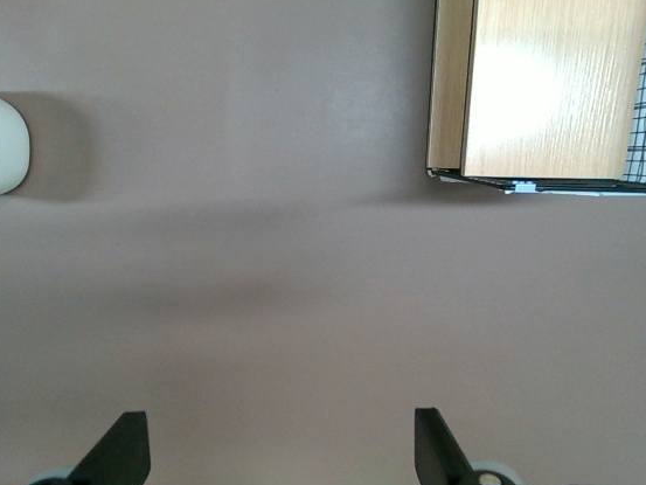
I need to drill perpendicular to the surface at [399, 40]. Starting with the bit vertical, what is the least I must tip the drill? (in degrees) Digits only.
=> 0
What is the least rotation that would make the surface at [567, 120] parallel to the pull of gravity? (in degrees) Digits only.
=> 89
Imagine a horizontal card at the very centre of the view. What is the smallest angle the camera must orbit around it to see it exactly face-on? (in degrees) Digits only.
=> 11
